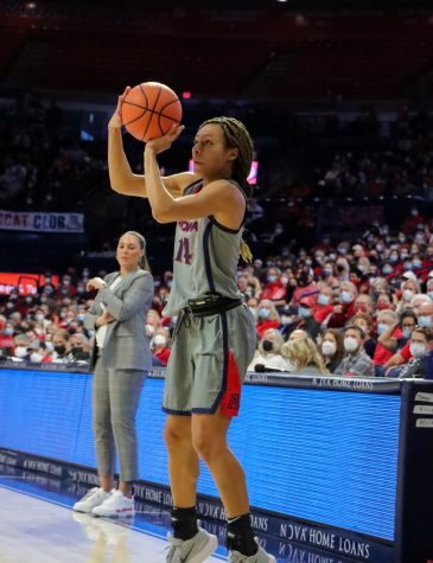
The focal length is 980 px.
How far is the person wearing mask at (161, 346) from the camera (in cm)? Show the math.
Endpoints: (161, 327), (162, 365)
Physical size ~ 41.7 cm
Apparent size = sqrt((162 - 161)**2 + (365 - 327)**2) = 38 px
Distance from the camera = focal length * physical size / apparent size = 980 * 41.7 / 38 = 1075.4 cm
